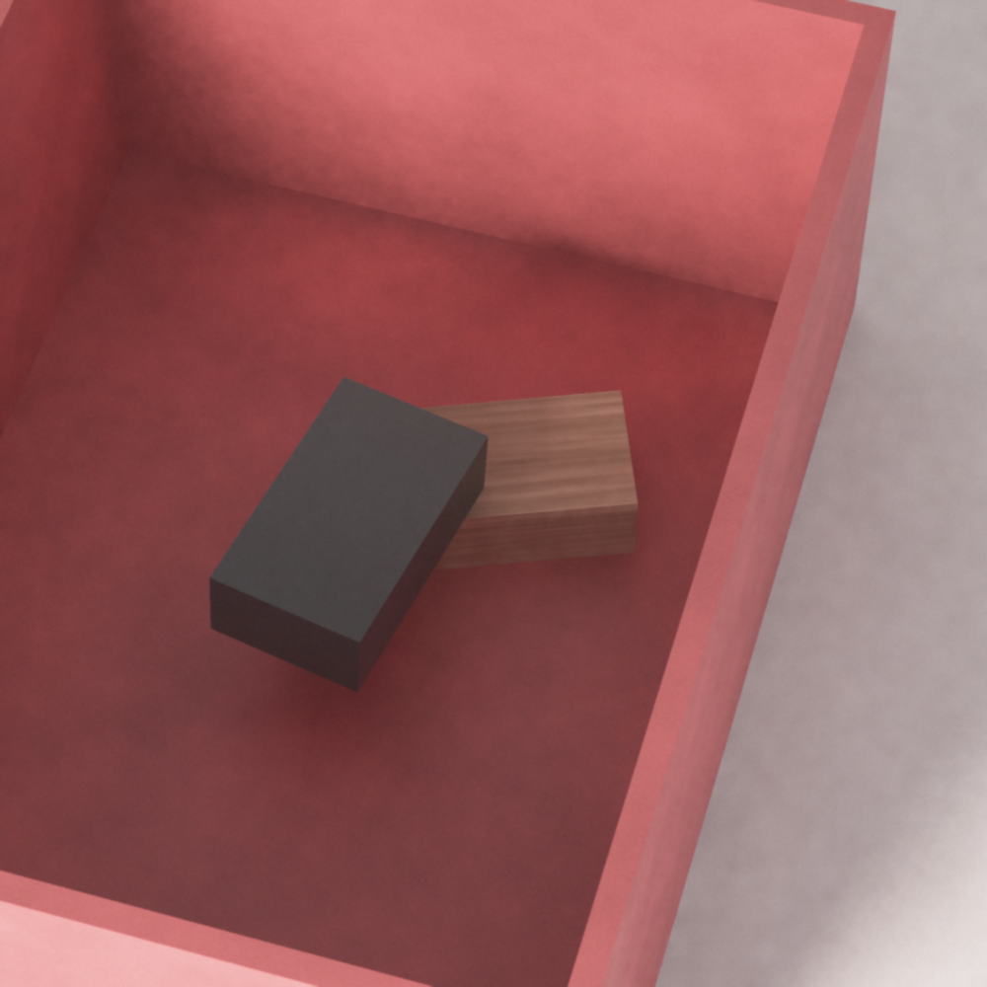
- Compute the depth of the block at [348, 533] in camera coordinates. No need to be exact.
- 1.2 m.
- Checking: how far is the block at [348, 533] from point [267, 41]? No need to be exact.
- 0.2 m.
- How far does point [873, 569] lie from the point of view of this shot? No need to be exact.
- 1.3 m.
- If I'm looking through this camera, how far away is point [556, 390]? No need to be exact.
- 1.3 m.
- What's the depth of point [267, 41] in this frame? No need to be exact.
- 1.3 m.
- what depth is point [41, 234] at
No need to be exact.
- 1.3 m.
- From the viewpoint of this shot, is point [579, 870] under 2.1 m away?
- Yes.
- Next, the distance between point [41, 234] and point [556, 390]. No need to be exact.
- 0.2 m.
